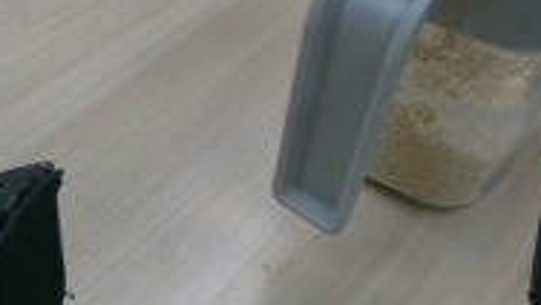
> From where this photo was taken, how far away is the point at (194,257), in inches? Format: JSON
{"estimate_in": 7}
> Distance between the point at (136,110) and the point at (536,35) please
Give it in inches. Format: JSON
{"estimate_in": 5}
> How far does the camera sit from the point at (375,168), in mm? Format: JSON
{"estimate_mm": 194}
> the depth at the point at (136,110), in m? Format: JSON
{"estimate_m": 0.22}
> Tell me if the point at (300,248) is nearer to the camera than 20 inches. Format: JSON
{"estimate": true}
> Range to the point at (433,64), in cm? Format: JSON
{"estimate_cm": 16}
